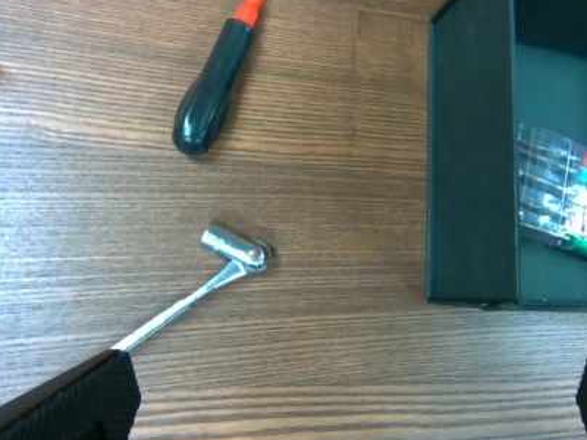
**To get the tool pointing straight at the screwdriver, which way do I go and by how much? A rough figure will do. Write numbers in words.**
Eight centimetres to the left, then one centimetre up

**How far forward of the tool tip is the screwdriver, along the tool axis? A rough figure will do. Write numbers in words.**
Sixteen centimetres

